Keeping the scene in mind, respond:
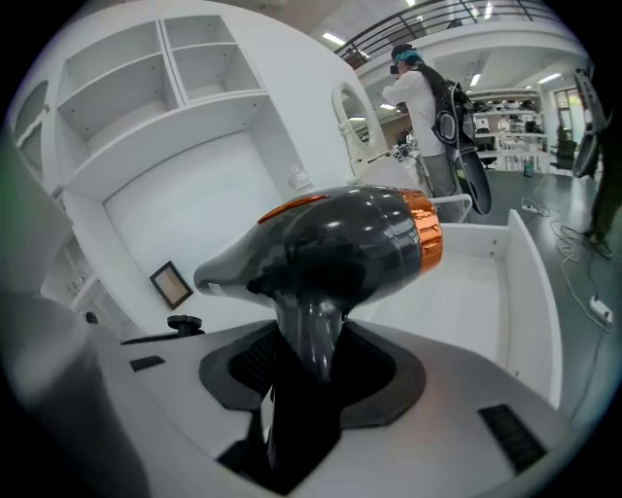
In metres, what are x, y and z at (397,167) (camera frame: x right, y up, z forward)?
(0.442, 0.418, 0.640)

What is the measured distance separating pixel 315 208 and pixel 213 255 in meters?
0.616

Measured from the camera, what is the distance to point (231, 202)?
0.572 metres

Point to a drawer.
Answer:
[515, 292]

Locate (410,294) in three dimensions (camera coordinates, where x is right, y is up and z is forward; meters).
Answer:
(0.209, -0.098, 0.271)

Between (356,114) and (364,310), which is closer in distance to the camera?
(364,310)

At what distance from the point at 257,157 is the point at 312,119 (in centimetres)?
53.0

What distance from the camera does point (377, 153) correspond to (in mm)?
1234

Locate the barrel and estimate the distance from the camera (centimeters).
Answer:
(329, 239), 7.1 centimeters

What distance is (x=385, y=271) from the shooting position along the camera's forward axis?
71mm

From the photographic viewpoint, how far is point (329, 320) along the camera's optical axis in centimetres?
7.9

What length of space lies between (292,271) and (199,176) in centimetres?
67.4

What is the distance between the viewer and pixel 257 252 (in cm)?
8.8

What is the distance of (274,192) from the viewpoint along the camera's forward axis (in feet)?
2.267

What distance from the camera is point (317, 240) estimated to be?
0.072 metres

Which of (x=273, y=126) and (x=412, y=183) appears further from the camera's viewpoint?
(x=412, y=183)

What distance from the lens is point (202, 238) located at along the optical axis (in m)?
0.510

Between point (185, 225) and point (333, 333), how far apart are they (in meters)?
0.655

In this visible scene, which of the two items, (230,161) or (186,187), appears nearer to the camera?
(186,187)
